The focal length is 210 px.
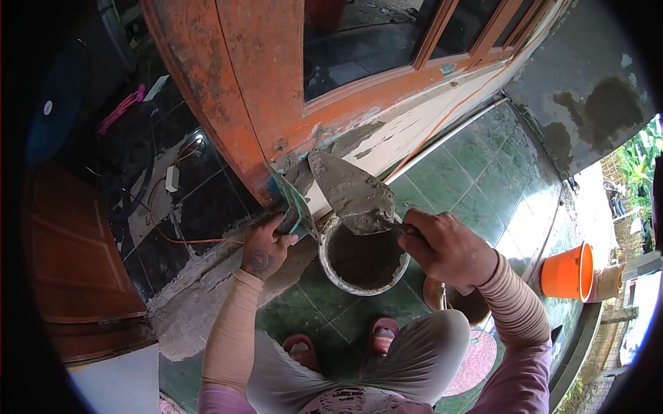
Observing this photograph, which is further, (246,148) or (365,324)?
(365,324)

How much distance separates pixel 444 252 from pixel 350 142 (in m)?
0.239

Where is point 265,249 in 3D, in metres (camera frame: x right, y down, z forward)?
(-0.131, 0.073, 0.318)

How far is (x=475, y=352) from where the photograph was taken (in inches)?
25.69

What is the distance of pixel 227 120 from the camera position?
0.514 feet

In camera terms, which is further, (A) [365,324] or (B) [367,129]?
(A) [365,324]

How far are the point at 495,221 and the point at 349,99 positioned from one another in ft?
3.260

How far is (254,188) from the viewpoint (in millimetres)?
304

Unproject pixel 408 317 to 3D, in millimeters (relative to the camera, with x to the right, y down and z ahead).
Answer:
(230, 426, 695)

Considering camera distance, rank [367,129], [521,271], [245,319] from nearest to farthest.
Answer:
1. [245,319]
2. [367,129]
3. [521,271]

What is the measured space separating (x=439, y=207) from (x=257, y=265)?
77.0cm

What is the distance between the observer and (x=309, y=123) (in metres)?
0.259

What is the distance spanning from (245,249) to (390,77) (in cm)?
36.2

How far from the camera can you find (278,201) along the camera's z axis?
41.6 cm

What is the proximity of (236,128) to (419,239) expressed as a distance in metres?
0.233

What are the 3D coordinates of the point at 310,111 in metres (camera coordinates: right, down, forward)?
(-0.045, -0.114, 0.241)

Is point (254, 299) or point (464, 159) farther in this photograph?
point (464, 159)

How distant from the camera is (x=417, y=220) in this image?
0.806ft

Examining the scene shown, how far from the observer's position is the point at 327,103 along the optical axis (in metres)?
0.248

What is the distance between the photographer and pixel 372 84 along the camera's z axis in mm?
270

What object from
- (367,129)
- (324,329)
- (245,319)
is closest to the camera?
(245,319)

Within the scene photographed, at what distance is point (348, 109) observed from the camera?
29.1 cm

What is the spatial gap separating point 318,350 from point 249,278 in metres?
0.505
